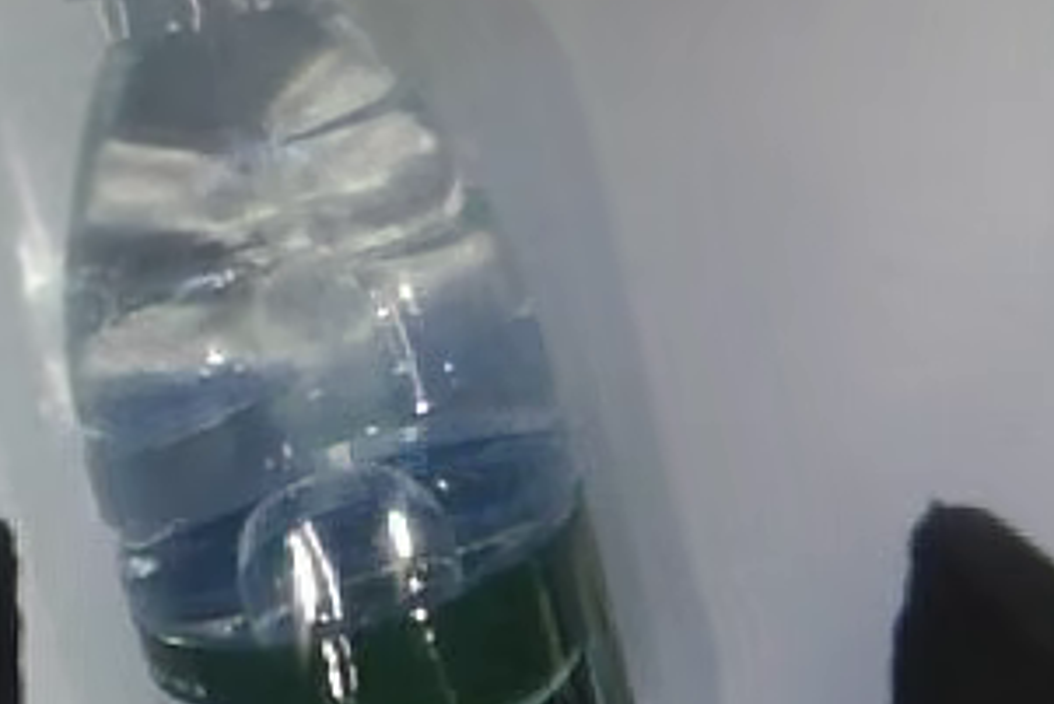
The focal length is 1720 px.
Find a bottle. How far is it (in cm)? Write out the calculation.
Location: (337, 485)
Edges: (110, 521), (555, 410)
Apparent size = sqrt((555 - 110)^2 + (521 - 410)^2) = 459 px
True size: about 5.7 cm
Depth = focal length * true size / apparent size = 1720 * 5.7 / 459 = 21.4 cm
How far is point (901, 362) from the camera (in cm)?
26.0
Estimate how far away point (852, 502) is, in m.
0.263
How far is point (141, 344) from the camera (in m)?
0.207
